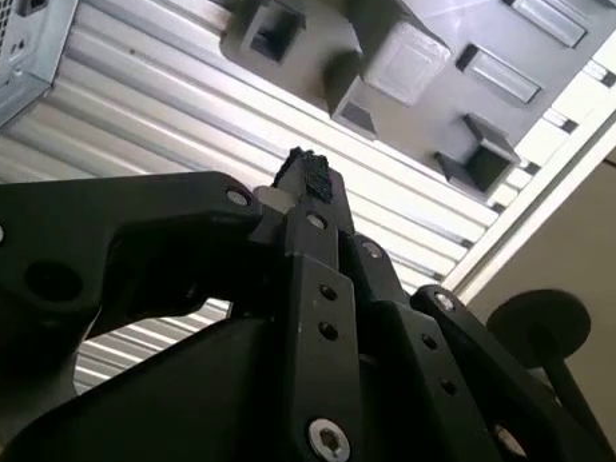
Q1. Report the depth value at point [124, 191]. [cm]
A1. 9.1

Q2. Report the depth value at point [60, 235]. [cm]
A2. 7.5

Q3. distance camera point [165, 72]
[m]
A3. 0.353

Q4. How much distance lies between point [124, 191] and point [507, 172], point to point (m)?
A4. 0.310

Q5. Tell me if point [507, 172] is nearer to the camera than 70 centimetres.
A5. Yes

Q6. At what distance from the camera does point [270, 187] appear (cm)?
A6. 13.3

